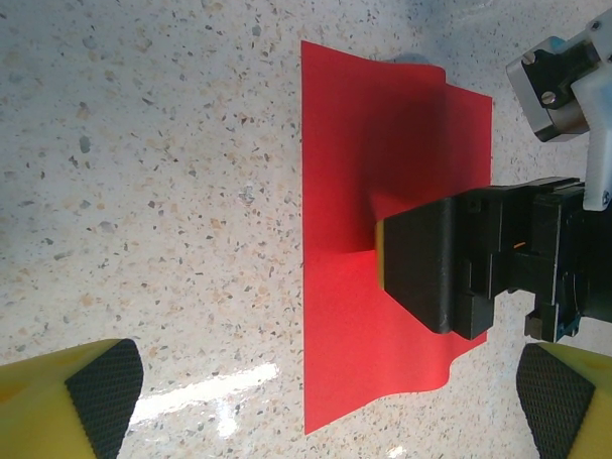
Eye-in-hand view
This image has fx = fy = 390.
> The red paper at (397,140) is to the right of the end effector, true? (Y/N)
Y
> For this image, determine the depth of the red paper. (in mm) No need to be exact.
234 mm
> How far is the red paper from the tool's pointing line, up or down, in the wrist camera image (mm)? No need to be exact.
Up 7 mm
